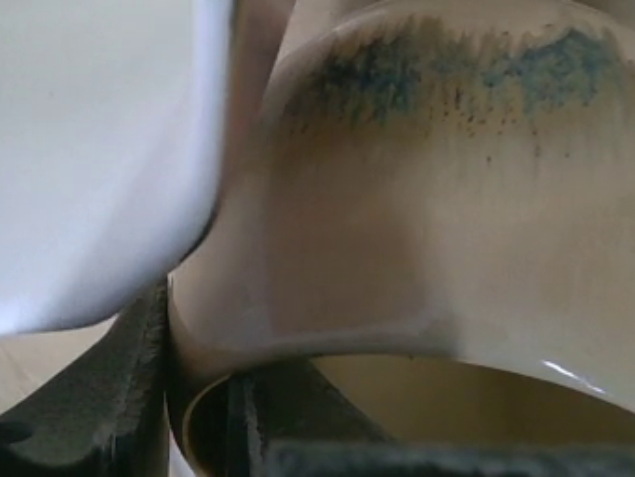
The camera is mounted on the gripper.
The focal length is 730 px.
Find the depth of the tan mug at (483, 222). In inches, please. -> approx. 3.5 in
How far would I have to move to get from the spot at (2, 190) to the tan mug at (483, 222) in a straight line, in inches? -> approx. 2.2 in
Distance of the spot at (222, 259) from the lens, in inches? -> approx. 3.9 in
